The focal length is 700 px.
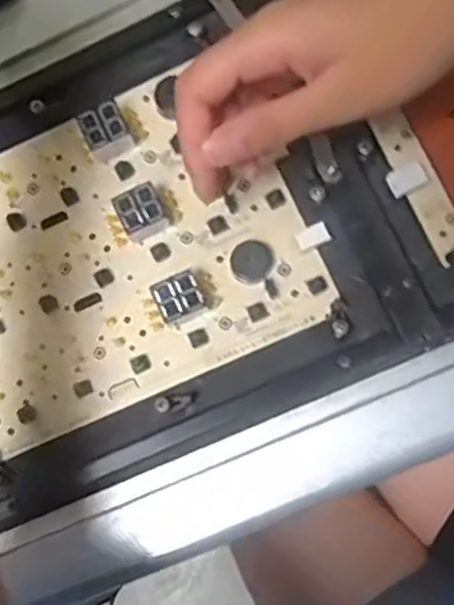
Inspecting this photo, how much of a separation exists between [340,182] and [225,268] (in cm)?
7.5

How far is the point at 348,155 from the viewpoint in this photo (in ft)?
1.266

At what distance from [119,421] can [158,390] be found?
28 millimetres

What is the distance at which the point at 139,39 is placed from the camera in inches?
16.21

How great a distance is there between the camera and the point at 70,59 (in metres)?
0.417

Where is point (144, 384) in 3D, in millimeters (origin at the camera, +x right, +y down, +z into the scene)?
(-46, 45, 377)

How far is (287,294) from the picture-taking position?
1.258ft

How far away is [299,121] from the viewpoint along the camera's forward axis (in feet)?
0.980

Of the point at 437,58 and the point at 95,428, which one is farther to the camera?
the point at 95,428

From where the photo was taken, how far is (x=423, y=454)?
0.357 metres

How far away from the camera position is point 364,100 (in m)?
0.296

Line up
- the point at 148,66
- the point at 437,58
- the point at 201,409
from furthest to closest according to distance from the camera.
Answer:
the point at 148,66 > the point at 201,409 > the point at 437,58

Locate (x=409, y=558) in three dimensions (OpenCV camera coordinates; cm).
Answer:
(14.1, 20.0, 55.4)

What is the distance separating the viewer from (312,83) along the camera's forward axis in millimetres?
293

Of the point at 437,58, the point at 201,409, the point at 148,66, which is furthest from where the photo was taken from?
the point at 148,66

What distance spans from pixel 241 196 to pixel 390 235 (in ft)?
0.269

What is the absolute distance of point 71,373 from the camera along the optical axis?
1.251 feet

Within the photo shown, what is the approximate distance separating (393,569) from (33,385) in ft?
1.070

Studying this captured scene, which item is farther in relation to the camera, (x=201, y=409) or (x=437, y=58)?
(x=201, y=409)

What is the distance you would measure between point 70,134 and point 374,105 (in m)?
0.189

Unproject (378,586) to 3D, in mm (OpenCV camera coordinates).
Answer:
(114, 216, 536)

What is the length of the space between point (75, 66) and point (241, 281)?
16.6 cm
